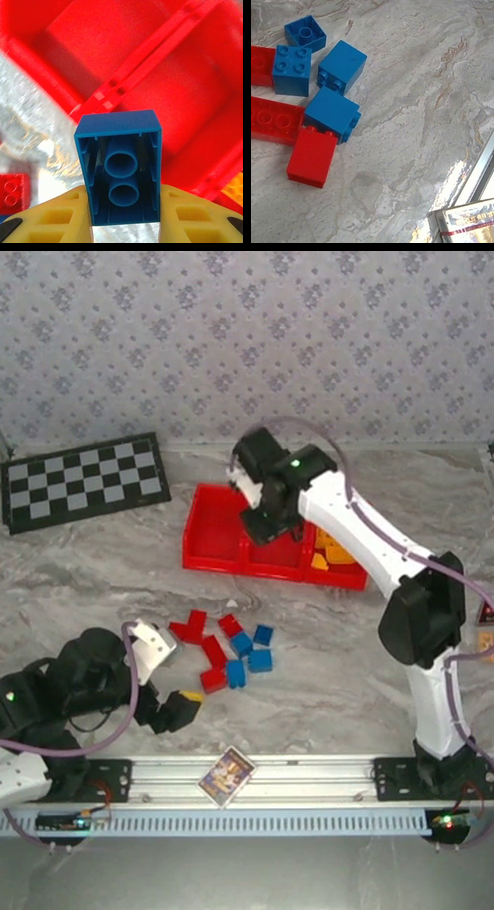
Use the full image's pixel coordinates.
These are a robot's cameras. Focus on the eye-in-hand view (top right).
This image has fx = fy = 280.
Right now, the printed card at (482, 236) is 189 mm from the gripper tips.
